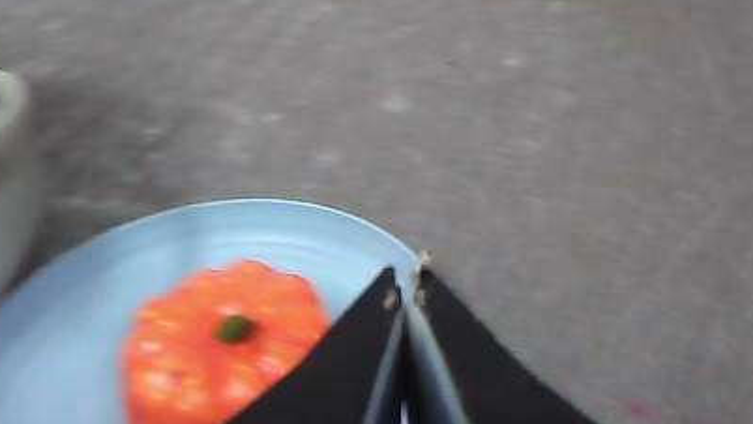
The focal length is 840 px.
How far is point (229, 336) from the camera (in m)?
0.292
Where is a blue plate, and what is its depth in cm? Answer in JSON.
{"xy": [30, 381], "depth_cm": 34.4}
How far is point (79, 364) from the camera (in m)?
0.353
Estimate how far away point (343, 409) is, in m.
0.085
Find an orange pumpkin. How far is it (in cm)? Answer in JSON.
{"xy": [235, 325], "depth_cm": 29.4}
